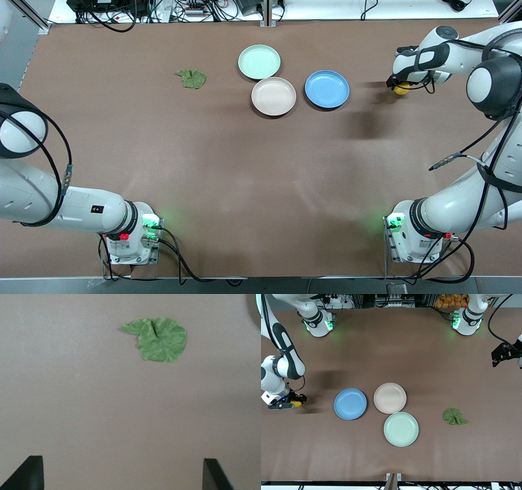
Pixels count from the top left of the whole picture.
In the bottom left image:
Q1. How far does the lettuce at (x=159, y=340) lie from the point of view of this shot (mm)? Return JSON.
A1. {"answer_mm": 615}

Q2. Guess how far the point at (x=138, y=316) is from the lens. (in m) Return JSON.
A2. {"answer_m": 0.612}

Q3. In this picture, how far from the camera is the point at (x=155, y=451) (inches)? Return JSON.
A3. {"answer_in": 26.1}

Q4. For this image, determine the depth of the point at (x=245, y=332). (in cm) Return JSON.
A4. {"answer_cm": 60.2}

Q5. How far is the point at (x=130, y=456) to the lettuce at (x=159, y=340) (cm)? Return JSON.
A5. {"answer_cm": 28.5}

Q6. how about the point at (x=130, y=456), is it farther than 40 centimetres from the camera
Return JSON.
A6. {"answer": true}

